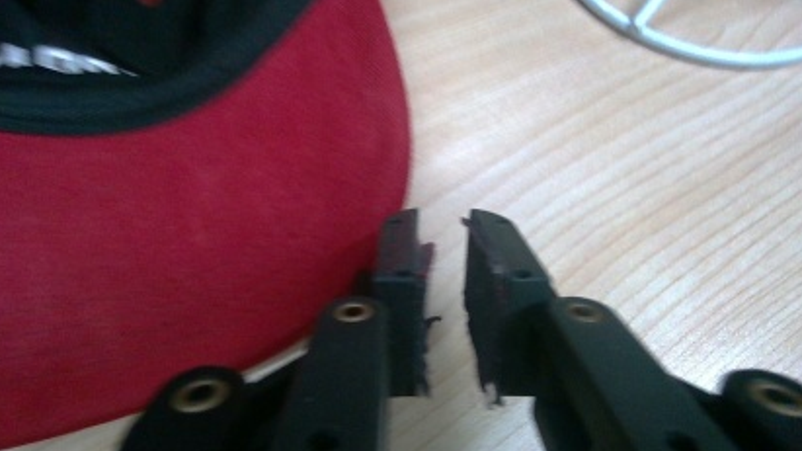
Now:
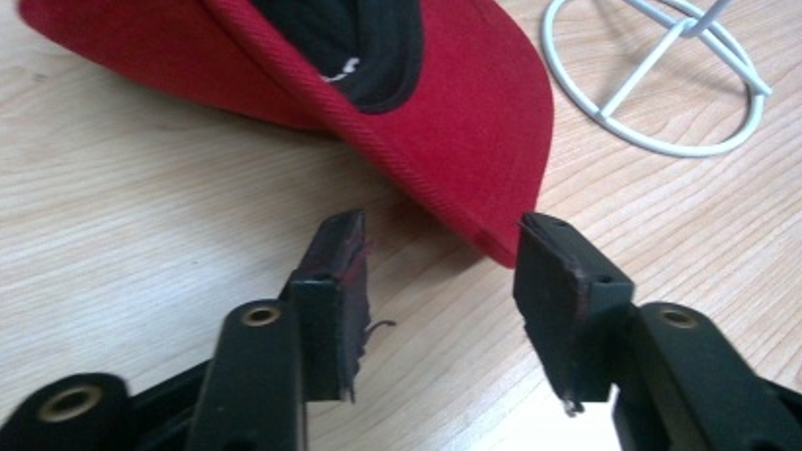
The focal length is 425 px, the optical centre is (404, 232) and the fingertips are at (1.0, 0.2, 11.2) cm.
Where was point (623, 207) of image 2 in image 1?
[672, 130]
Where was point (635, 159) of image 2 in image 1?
[683, 75]
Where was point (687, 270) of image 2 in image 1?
[769, 200]
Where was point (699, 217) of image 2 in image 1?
[777, 137]
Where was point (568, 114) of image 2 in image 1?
[593, 32]
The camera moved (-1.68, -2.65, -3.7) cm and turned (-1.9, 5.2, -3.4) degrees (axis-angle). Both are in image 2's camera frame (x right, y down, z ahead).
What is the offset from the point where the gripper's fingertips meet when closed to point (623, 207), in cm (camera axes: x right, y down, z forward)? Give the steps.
Same point in image 1: (672, 130)
Lens distortion: small
With the camera's turn undone = (672, 130) rotated by (1.9, -5.2, 3.4) degrees = (628, 135)
Disparity in y = 135 - 207 = -72 px
Pixels from centre = 135 - 232 = -97 px
Depth = (focal length * move down - pixels from centre * move ahead) / disparity = (425 * (-2.65) - (-97) * (-3.7)) / (-72) = (-1126.25 - 358.9) / (-72) = -1485.15 / (-72) = 20.6 cm
Right of the camera = (x - centre x) * depth / focal length = (623 - 404) * 20.6 / 425 = 10.6 cm
Down from the camera = (y - centre y) * depth / focal length = (207 - 232) * 20.6 / 425 = -1.2 cm
From the fingertips = (right, down, depth) - fingertips = (10.6, -1.2, 20.6) - (1.0, 0.2, 11.2) = (9.6, -1.4, 9.4) cm
If I closed now, would that point be between the fingertips? no
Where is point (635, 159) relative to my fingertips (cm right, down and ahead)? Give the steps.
Same point in image 1: (683, 75)
Lens distortion: small
With the camera's turn undone = (683, 75) rotated by (1.9, -5.2, 3.4) degrees = (642, 83)
Disparity in y = 83 - 159 = -76 px
Pixels from centre = 83 - 232 = -149 px
Depth = (focal length * move down - pixels from centre * move ahead) / disparity = (425 * (-2.65) - (-149) * (-3.7)) / (-76) = (-1126.25 - 551.3) / (-76) = -1677.55 / (-76) = 22.1 cm
Right of the camera = (x - centre x) * depth / focal length = (635 - 404) * 22.1 / 425 = 12.0 cm
Down from the camera = (y - centre y) * depth / focal length = (159 - 232) * 22.1 / 425 = -3.8 cm
From the fingertips = (right, down, depth) - fingertips = (12.0, -3.8, 22.1) - (1.0, 0.2, 11.2) = (11.0, -4.0, 10.9) cm
If I closed now, would that point be between the fingertips? no
